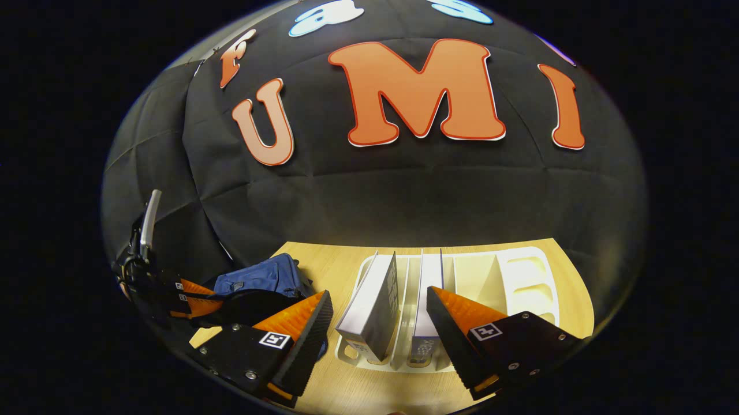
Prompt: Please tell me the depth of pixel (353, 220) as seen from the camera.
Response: ~55.7 cm

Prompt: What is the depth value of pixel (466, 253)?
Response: ~26.2 cm

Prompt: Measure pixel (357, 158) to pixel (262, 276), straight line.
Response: ~42.5 cm

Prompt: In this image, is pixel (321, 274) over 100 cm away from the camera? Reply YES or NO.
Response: NO

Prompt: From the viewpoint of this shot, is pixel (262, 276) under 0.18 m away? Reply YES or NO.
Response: NO

